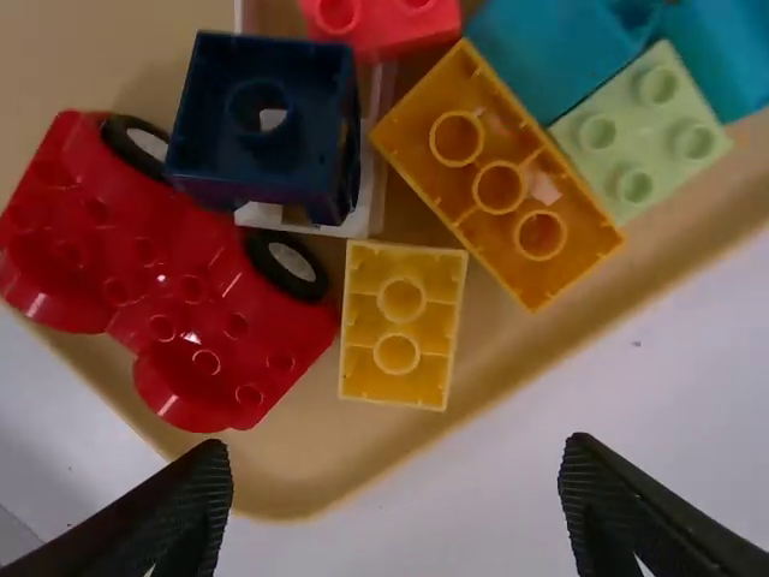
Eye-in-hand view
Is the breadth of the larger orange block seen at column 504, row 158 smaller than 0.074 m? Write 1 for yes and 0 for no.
1
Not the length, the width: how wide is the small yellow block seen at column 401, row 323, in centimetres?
It measures about 3.2 cm.
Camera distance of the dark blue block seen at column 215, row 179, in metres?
0.093 m, roughly.
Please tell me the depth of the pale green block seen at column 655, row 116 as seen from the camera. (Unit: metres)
0.109 m or so.
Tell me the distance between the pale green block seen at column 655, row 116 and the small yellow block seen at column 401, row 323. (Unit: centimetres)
approx 8.1 cm
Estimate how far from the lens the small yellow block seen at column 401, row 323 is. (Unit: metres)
0.132 m from the camera.
